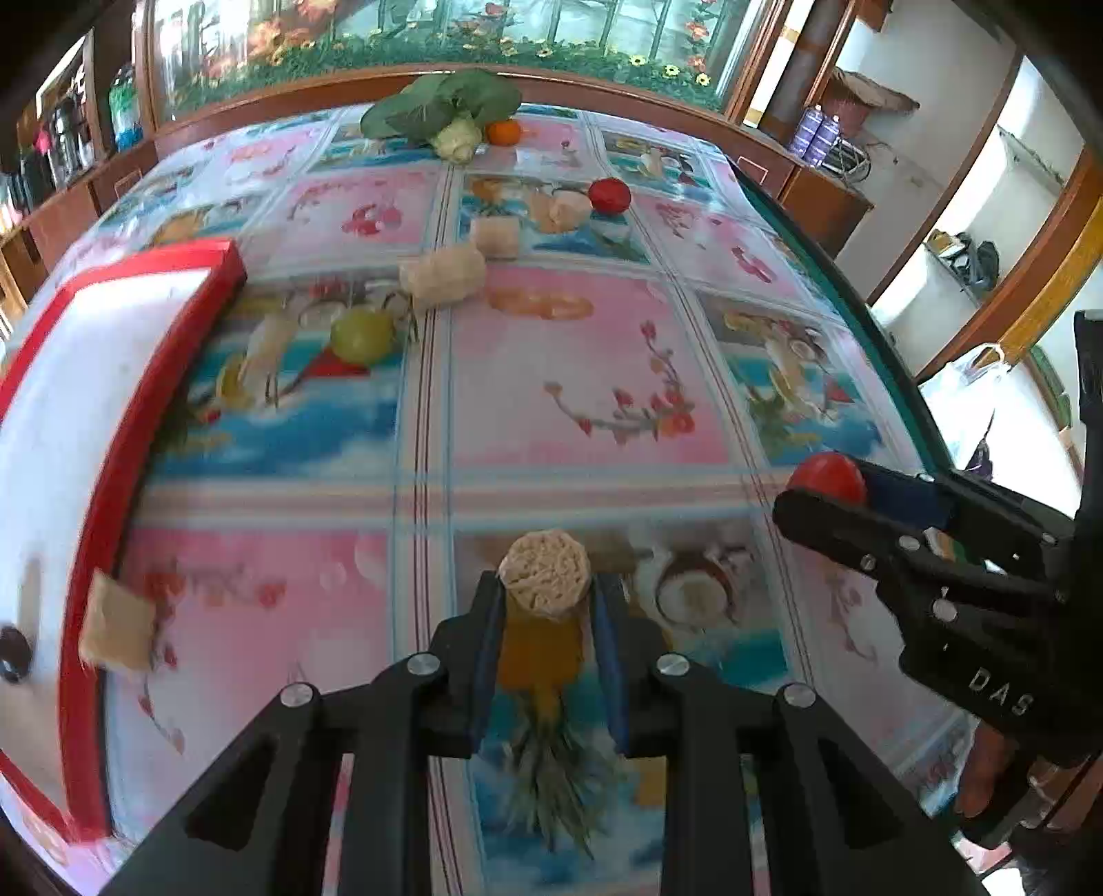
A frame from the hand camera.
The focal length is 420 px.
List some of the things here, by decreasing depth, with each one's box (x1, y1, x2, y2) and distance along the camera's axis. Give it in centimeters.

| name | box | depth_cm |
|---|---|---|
| orange fruit | [485, 119, 522, 146] | 30.0 |
| red tomato | [587, 178, 631, 215] | 25.2 |
| beige block | [549, 190, 593, 232] | 23.7 |
| beige block | [470, 216, 520, 259] | 19.7 |
| beige block | [400, 243, 486, 312] | 17.0 |
| green lime | [330, 307, 396, 367] | 15.1 |
| red tomato | [787, 452, 867, 505] | 11.9 |

